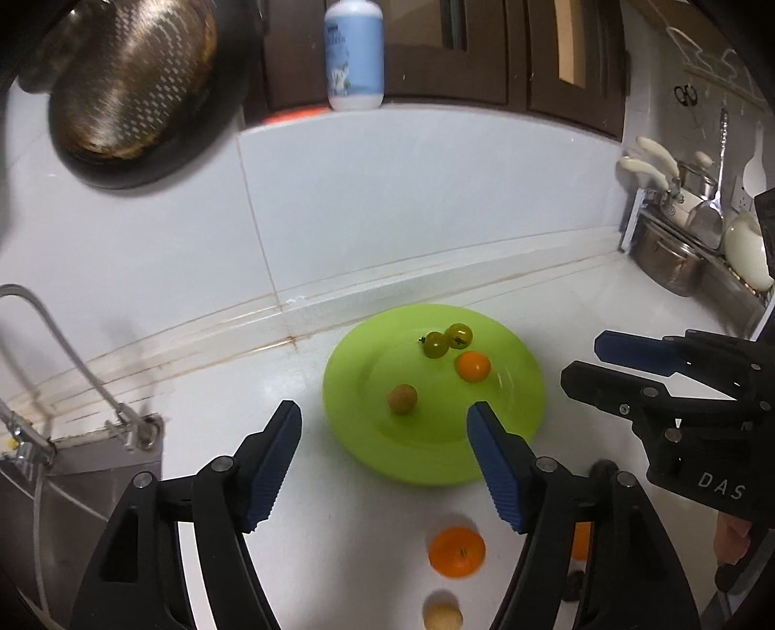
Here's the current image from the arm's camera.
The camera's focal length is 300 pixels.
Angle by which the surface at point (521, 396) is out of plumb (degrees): 73
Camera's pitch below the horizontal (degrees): 40
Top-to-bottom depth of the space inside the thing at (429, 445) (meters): 0.016
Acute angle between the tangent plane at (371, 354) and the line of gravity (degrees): 67
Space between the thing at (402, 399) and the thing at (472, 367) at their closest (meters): 0.053
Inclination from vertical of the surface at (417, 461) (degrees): 74
